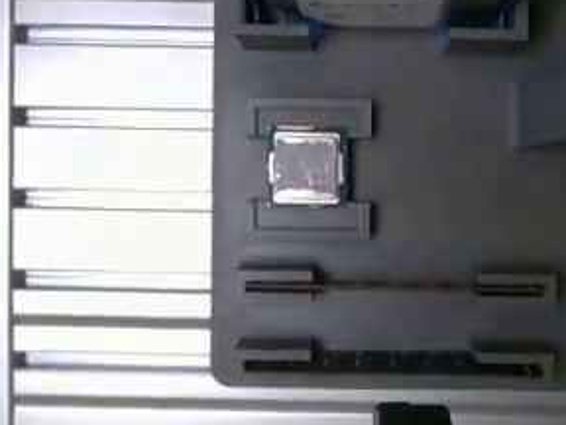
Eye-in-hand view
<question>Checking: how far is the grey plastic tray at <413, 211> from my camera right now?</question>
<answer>about 14.3 inches</answer>
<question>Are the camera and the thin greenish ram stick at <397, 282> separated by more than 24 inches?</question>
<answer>nope</answer>
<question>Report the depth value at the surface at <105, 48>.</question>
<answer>about 15.0 inches</answer>
